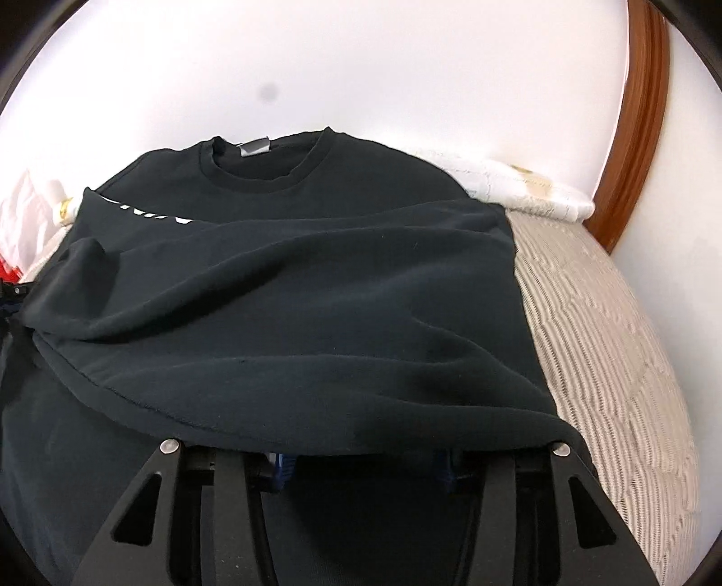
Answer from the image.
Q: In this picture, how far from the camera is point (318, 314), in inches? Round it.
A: approx. 7 in
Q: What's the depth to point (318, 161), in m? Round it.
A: approx. 0.25 m
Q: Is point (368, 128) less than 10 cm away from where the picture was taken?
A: no
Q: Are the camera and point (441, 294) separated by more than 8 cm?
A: yes
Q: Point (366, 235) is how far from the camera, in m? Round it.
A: approx. 0.19 m
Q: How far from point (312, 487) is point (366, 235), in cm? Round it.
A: approx. 16 cm
